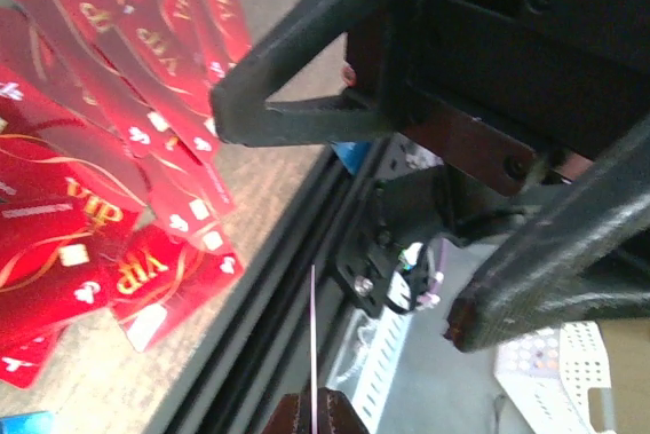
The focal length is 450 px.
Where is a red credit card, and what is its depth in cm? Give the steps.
Position in the image: (165, 278)
Endpoints: (135, 235), (195, 310)
Size in pixels = √((195 − 135)² + (310 − 235)²) = 96 px
Actual size ≈ 5.2 cm
Depth = focal length × actual size / size in pixels = 450 × 5.2 / 96 = 24.4 cm
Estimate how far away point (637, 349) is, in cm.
274.4
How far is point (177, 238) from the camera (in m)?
0.249
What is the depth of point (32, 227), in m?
0.190
